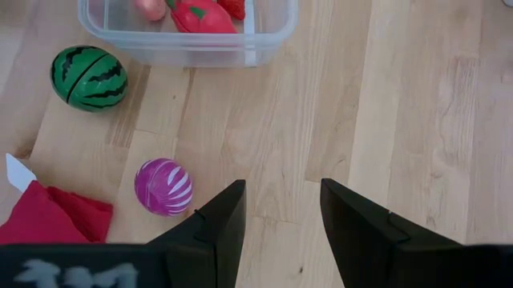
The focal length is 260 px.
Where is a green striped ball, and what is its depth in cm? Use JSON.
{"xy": [90, 80], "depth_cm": 22.0}
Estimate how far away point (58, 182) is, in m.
0.26
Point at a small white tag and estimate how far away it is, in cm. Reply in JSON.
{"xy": [20, 175], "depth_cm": 24.4}
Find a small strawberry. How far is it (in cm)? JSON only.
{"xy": [237, 13], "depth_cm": 28.2}
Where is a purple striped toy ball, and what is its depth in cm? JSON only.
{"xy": [163, 179], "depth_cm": 22.2}
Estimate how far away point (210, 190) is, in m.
0.27
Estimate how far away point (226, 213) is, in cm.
7.3
